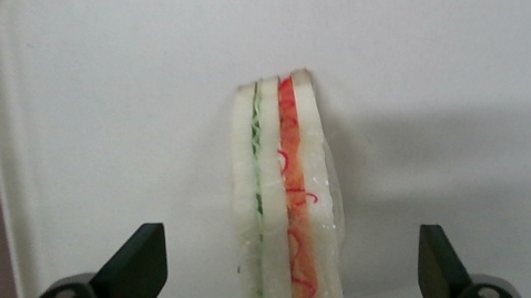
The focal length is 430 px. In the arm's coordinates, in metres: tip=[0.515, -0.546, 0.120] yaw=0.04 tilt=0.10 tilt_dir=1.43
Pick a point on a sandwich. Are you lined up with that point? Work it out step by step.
Sandwich: at (282, 204)
Where the gripper would land: (301, 190)
Gap right in the picture ≈ -0.009 m
Gap up in the picture ≈ -0.007 m
Picture right, in the arm's axes = (cos(yaw), sin(yaw)) = (cos(0.04), sin(0.04)) = (0.999, 0.040)
Picture up, in the arm's axes = (-sin(yaw), cos(yaw)) = (-0.040, 0.999)
Move = gap right * picture right + gap up * picture up = -0.009 * (0.999, 0.040) + (-0.007) * (-0.040, 0.999) = (-0.009, -0.007) m
Goal = tip + move = (0.515, -0.546) + (-0.009, -0.007) = (0.506, -0.553) m
Length of the move = sqrt((-0.009)^2 + (-0.007)^2) = 0.011 m
Lined up (within 0.02 m)? 0.011 < 0.02, so yes
